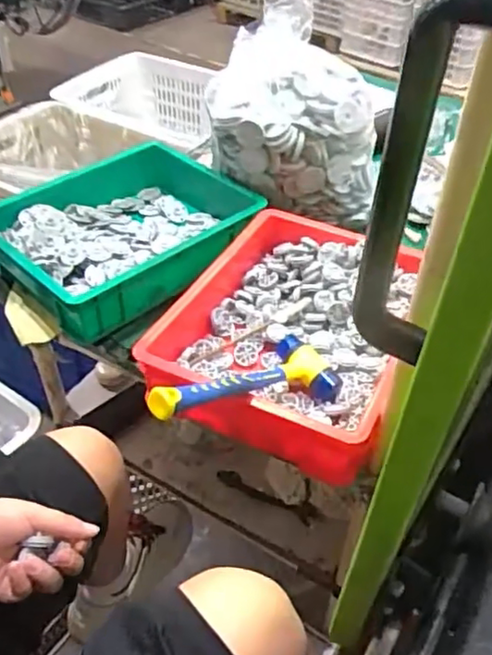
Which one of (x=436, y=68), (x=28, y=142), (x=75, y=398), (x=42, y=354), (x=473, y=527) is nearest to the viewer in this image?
(x=436, y=68)

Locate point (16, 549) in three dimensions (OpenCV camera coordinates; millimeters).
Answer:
(-193, 186, 521)

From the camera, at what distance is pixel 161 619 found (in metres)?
0.470

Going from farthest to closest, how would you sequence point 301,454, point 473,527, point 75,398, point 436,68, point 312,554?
point 75,398
point 312,554
point 301,454
point 473,527
point 436,68

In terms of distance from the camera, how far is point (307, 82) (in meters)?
0.905

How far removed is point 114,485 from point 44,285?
27.8cm

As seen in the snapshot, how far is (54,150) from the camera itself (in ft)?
5.209

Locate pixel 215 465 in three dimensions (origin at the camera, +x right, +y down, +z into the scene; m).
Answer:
(-0.049, 0.218, 0.980)

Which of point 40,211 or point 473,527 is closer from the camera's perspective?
point 473,527

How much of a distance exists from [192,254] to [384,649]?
1.908 ft

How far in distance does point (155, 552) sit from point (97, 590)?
154 millimetres

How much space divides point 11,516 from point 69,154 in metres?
1.249

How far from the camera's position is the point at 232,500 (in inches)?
37.13

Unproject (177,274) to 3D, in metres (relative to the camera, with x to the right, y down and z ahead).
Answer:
(-0.097, -0.075, 0.877)

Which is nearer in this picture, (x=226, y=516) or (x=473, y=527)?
(x=473, y=527)

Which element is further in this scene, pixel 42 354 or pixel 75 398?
pixel 75 398

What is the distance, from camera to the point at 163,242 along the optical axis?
37.25 inches

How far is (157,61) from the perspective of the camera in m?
1.770

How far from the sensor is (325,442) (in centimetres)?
60.1

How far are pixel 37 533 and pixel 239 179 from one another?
634 mm

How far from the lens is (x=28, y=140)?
4.913ft

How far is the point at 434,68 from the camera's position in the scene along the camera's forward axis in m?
0.276

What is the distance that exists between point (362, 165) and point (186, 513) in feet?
2.165
